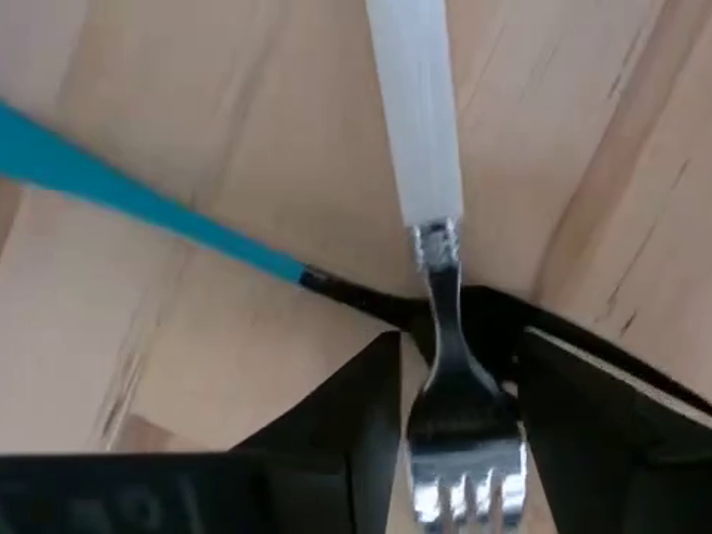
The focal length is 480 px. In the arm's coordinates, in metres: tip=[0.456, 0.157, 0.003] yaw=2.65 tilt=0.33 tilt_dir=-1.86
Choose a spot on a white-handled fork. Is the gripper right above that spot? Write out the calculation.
White-handled fork: at (433, 223)
Going straight down, the gripper lands at: (465, 349)
Offset right in the image ≈ -0.007 m
Offset up in the image ≈ 0.028 m
Image right, in the arm's axes = (cos(yaw), sin(yaw)) = (cos(2.65), sin(2.65)) = (-0.882, 0.472)
Image up, in the arm's axes = (-sin(yaw), cos(yaw)) = (-0.472, -0.882)
Move = offset right * image right + offset up * image up = -0.007 * (-0.882, 0.472) + 0.028 * (-0.472, -0.882) = (-0.007, -0.028) m
Goal = tip + move = (0.456, 0.157) + (-0.007, -0.028) = (0.449, 0.129) m
Distance to move = sqrt((-0.007)^2 + (-0.028)^2) = 0.029 m
Lined up (within 0.02 m)? 0.029 >= 0.02, so no
